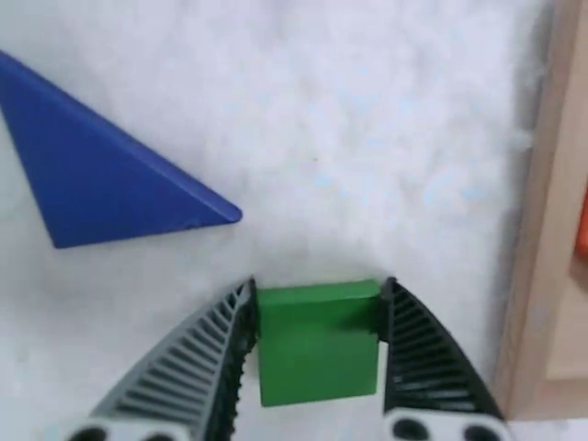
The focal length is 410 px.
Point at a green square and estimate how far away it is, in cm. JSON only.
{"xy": [317, 347], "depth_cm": 11.5}
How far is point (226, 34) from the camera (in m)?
0.10
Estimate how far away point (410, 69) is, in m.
0.10
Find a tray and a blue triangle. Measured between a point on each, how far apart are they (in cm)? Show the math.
Tray: at (542, 231), depth ≈ 11.0 cm
Blue triangle: at (102, 184), depth ≈ 9.8 cm
Gap in the image plane ≈ 11.2 cm
Depth gap = 11.0 - 9.8 = 1.2 cm
Distance = √(gap in the image plane² + depth gap²) = √(11.2² + 1.2²) = 11.3 cm
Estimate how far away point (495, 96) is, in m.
0.10
